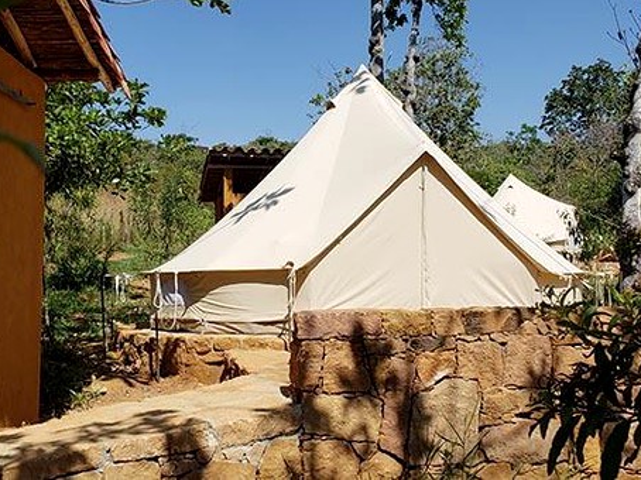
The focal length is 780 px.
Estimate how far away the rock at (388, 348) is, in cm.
411.3
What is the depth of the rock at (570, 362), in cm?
434.0
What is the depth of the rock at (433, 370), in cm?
416.0
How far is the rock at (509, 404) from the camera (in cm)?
423.8
